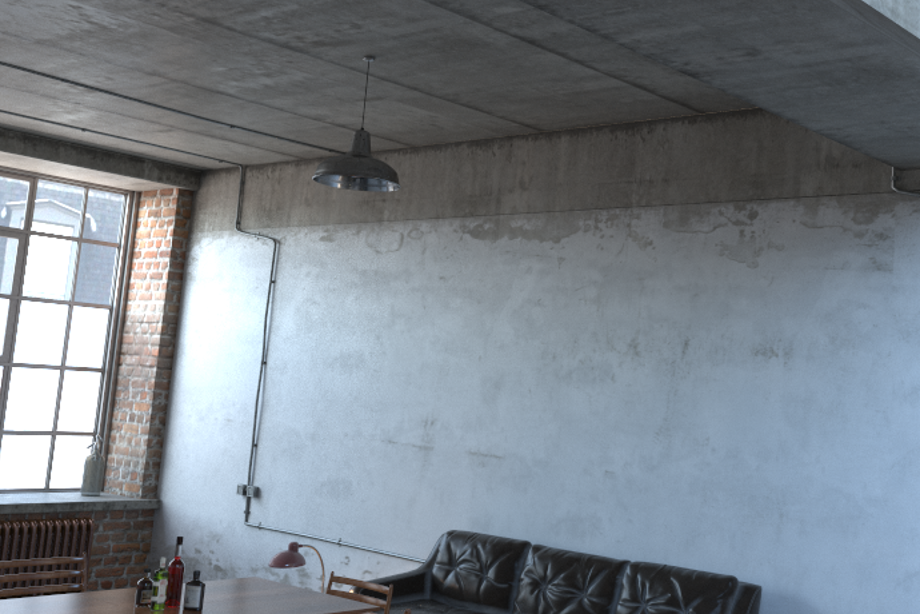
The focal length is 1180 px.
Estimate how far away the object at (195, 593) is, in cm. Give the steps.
Endpoints: (196, 570), (191, 611)
True size ~ 19.7 cm
Size in pixels = sqrt((196 - 191)**2 + (611 - 570)**2) = 41 px
Distance = focal length * true size / size in pixels = 1180 * 19.7 / 41 = 567.0 cm
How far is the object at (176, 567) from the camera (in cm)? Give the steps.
Endpoints: (178, 536), (173, 608)
True size ~ 34.8 cm
Size in pixels = sqrt((178 - 173)**2 + (608 - 536)**2) = 72 px
Distance = focal length * true size / size in pixels = 1180 * 34.8 / 72 = 570.3 cm
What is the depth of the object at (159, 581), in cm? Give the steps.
Endpoints: (162, 557), (157, 611)
True size ~ 25.9 cm
Size in pixels = sqrt((162 - 157)**2 + (611 - 557)**2) = 54 px
Distance = focal length * true size / size in pixels = 1180 * 25.9 / 54 = 566.0 cm
